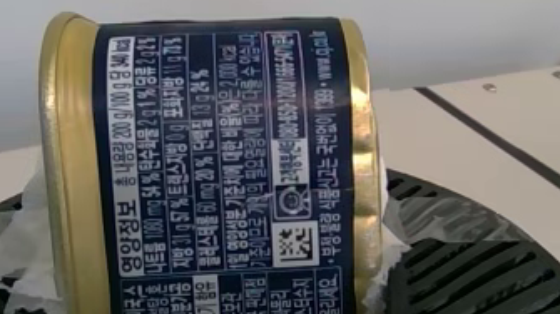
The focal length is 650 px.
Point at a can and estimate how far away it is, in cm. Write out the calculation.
Location: (233, 288)
Endpoints: (60, 297), (380, 263)
Size in the image = sqrt((380 - 60)**2 + (297 - 263)**2) = 322 px
Actual size ~ 4.7 cm
Distance from the camera = focal length * actual size / size in the image = 650 * 4.7 / 322 = 9.5 cm
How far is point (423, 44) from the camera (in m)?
0.64
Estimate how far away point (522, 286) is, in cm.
9.4
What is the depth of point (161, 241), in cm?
9.5
